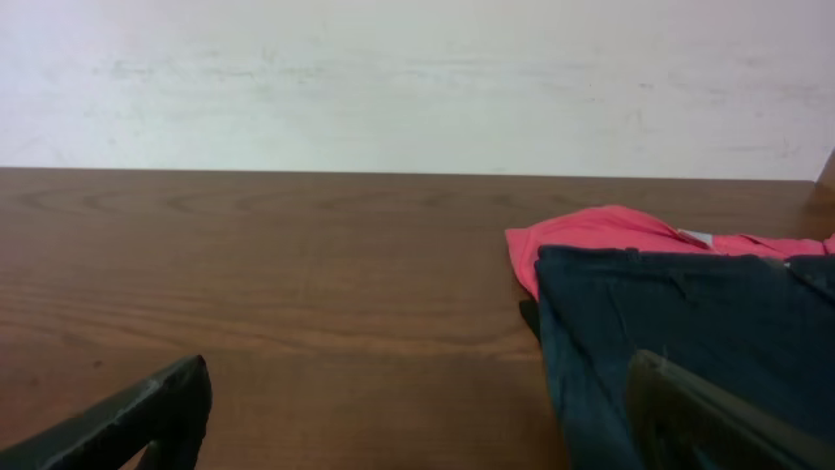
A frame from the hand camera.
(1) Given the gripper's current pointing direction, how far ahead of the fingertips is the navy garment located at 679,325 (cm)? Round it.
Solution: roughly 19 cm
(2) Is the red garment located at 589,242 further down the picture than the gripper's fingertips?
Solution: no
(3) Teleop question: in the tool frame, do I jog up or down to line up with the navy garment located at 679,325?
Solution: down
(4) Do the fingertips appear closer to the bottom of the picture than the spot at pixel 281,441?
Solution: no
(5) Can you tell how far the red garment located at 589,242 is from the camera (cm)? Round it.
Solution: roughly 43 cm
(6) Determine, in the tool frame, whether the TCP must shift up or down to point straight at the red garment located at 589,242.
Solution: down
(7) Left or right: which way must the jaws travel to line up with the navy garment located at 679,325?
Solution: right
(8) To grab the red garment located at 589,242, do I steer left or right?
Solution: right
